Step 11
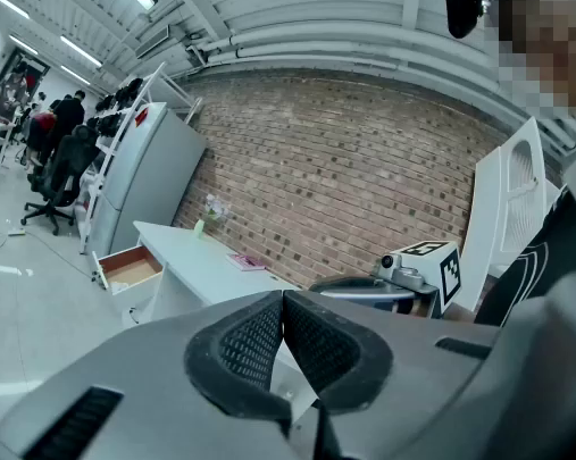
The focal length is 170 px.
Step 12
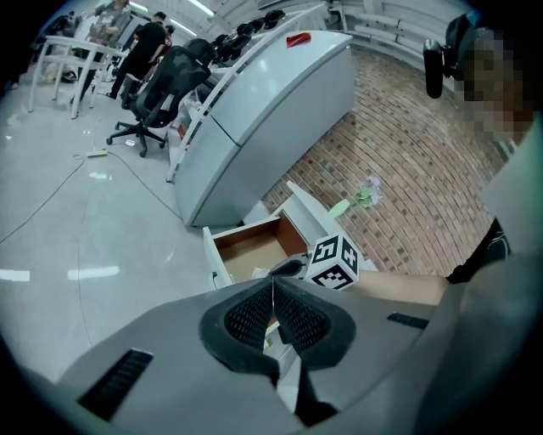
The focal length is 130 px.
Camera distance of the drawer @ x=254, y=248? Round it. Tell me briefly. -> About 0.5 meters from the camera.
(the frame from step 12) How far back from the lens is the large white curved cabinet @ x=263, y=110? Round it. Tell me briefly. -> That's 0.5 meters.
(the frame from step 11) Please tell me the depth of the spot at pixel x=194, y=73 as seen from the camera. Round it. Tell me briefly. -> Around 1.8 meters.
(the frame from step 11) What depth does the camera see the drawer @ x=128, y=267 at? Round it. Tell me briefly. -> 0.8 meters, roughly.
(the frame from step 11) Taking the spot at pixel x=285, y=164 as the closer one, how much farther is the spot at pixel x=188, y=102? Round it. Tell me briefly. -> Close to 0.2 meters.
